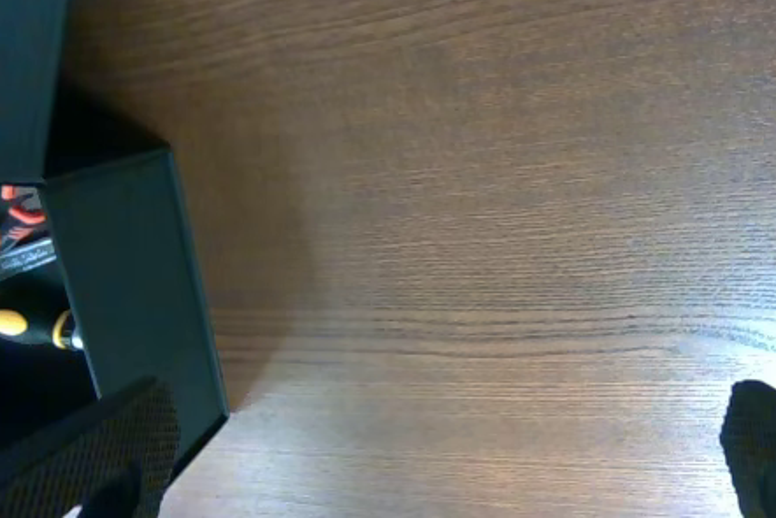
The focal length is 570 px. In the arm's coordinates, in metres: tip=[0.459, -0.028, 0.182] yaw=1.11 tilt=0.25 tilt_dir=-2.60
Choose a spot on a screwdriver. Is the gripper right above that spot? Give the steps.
Screwdriver: at (20, 318)
Where the gripper would land: (535, 161)
Offset right in the image ≈ -0.306 m
Offset up in the image ≈ -0.112 m
Image right, in the arm's axes = (cos(yaw), sin(yaw)) = (cos(1.11), sin(1.11)) = (0.445, 0.896)
Image up, in the arm's axes = (-sin(yaw), cos(yaw)) = (-0.896, 0.445)
Move = offset right · image right + offset up · image up = -0.306 · (0.445, 0.896) + (-0.112) · (-0.896, 0.445) = (-0.036, -0.324) m
Target = tip + move = (0.459, -0.028) + (-0.036, -0.324) = (0.423, -0.352) m
Length of the move = √((-0.036)² + (-0.324)²) = 0.326 m
Lined up (within 0.02 m)? 0.326 ≥ 0.02, so no
